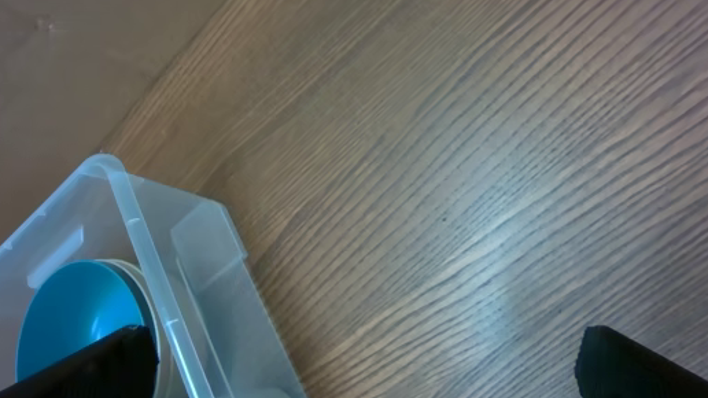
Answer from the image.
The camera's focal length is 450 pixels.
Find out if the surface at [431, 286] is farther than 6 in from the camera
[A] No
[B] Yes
[B]
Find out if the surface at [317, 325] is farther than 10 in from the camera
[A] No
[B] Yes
[B]
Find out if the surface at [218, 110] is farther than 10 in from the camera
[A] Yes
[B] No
[A]
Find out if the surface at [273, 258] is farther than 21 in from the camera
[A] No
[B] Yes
[A]
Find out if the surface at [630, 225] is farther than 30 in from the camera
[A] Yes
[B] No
[B]
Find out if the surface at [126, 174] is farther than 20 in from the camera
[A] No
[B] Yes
[A]
